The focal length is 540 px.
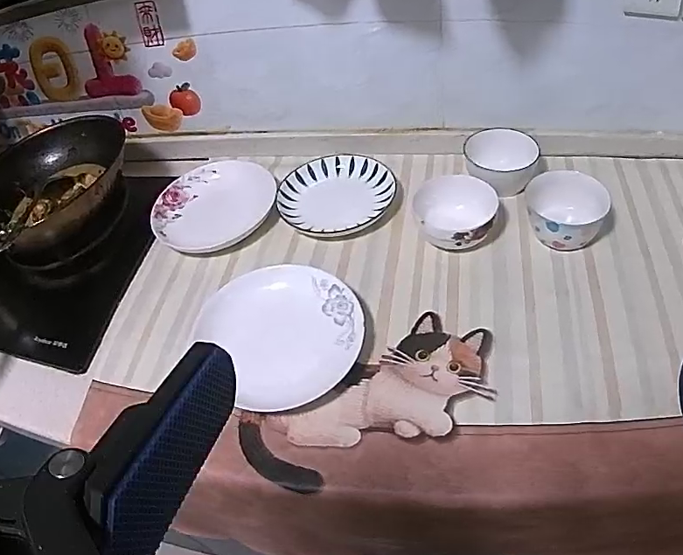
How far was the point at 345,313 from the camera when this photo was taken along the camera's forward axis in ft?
2.07

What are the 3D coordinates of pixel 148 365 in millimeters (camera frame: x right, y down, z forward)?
(-243, 114, 643)

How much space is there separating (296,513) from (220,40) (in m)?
0.66

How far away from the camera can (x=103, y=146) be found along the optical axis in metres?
0.81

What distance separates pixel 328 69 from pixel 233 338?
0.42 metres

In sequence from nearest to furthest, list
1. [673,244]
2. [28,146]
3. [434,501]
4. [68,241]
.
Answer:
1. [434,501]
2. [673,244]
3. [68,241]
4. [28,146]

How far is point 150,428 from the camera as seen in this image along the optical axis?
0.09 m

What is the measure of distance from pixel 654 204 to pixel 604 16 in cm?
28.5

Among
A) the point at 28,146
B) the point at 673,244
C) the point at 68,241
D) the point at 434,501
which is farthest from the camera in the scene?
the point at 28,146

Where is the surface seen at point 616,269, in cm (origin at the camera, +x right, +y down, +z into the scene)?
(34.4, -0.3, 62.2)

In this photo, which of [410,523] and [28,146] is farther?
[28,146]

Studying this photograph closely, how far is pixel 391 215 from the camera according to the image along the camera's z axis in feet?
2.48

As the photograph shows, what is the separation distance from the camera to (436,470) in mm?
503

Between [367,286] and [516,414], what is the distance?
246 mm

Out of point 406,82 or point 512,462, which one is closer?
point 512,462

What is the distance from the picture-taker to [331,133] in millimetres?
850

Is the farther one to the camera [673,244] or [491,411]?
[673,244]

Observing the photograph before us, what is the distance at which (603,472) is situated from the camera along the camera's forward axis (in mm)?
463

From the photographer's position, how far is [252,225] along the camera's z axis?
75.9 centimetres

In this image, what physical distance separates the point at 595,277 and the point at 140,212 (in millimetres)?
688

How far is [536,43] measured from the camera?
67.0 centimetres

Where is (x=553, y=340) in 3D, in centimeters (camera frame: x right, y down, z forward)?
(23.3, 7.5, 57.5)

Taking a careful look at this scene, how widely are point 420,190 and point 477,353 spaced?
255 millimetres
